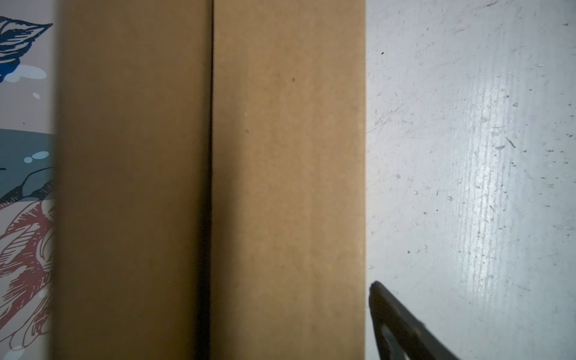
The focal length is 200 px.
(1) In a straight line, how far is the plain brown cardboard box at [280, 115] from the fingertips?
Solution: Approximately 74mm
